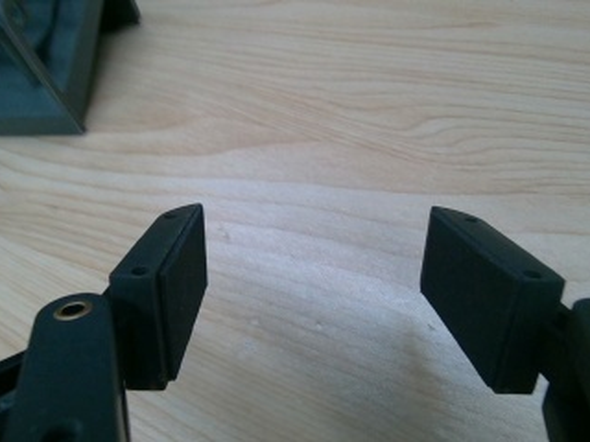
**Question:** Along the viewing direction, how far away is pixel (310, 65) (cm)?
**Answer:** Its depth is about 19.3 cm.

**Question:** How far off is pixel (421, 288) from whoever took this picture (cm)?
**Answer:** Maybe 12.7 cm.

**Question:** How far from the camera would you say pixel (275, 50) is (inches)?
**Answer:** Depth: 7.9 in.

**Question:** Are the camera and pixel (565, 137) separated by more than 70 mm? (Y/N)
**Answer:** Y

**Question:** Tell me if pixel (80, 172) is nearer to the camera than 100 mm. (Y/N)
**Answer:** N

